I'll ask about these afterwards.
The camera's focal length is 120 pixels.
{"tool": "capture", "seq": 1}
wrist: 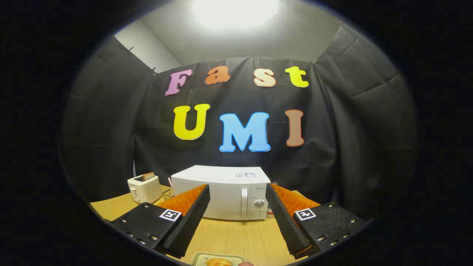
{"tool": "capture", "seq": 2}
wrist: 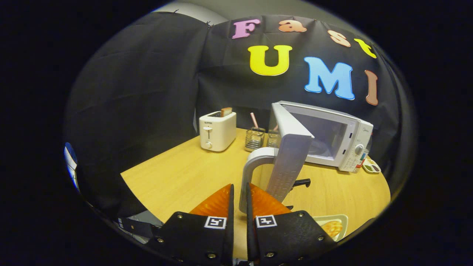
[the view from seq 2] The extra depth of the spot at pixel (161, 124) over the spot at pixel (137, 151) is 0.138 m.
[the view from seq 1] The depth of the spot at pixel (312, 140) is 0.727 m.
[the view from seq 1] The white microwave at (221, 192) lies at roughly 0.384 m from the camera.
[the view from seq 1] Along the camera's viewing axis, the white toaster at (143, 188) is 0.398 m out.
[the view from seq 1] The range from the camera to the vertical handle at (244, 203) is 0.375 m.
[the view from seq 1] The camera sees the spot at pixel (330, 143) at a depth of 0.680 m.
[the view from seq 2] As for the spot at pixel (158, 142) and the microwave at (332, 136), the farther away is the spot at pixel (158, 142).
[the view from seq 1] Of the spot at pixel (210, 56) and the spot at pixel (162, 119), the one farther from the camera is the spot at pixel (210, 56).
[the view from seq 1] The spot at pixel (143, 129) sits 0.819 m from the camera.
